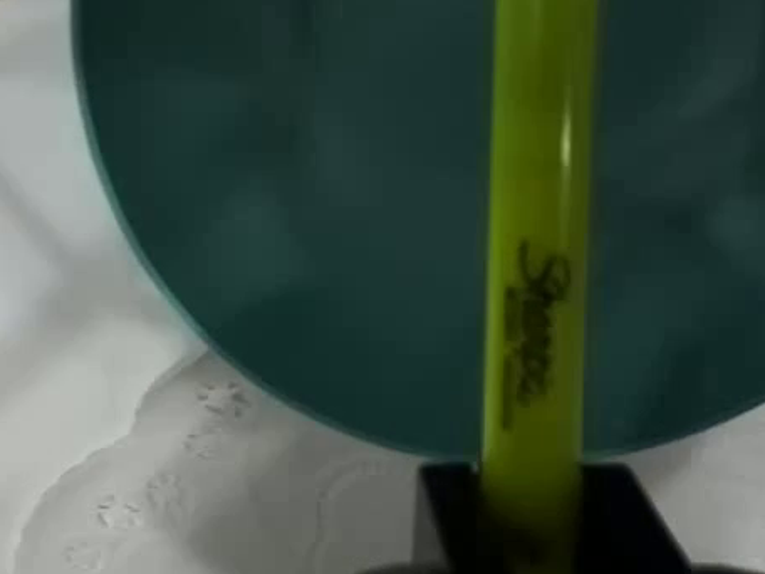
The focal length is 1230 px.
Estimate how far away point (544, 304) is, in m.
0.150
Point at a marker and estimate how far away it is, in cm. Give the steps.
Location: (546, 156)
Edge pixels: (486, 239), (587, 243)
Size in the image = √((587 − 486)² + (243 − 239)²) = 101 px
Actual size ≈ 1.2 cm
Distance = focal length × actual size ÷ size in the image = 1230 × 1.2 ÷ 101 = 14.6 cm
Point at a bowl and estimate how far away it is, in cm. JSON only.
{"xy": [306, 140], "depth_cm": 28.6}
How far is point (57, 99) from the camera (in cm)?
28.3
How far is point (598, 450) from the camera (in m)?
0.282
